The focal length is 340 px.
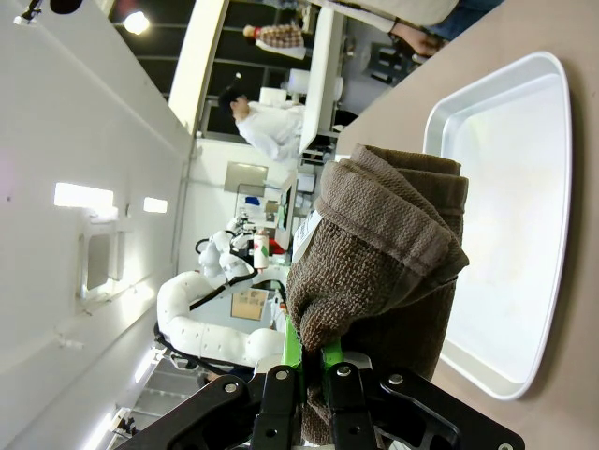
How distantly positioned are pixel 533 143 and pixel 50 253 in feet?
9.12

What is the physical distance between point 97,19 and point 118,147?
140.2 cm

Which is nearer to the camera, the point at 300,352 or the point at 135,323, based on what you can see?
the point at 300,352

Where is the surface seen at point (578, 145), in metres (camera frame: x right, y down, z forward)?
(0.262, -0.080, 0.236)

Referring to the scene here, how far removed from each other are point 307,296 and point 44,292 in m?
2.71

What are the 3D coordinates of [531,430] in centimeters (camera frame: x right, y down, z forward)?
(22.7, 19.5, 23.7)

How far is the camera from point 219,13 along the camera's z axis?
5.89 metres

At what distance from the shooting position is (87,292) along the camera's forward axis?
8.952ft

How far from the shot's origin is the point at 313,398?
0.377 ft

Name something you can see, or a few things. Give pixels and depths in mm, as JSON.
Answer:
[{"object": "brown cloth", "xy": [384, 254], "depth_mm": 109}]

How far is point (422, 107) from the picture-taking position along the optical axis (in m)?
0.58

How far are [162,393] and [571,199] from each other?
5.09 meters

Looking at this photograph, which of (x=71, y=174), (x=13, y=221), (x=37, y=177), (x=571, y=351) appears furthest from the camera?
(x=71, y=174)

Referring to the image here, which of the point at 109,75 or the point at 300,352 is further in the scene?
the point at 109,75

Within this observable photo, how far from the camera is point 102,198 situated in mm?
2944

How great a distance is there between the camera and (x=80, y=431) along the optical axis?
232.3cm

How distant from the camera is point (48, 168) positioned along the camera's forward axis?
194.6 centimetres

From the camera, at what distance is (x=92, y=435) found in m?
2.56
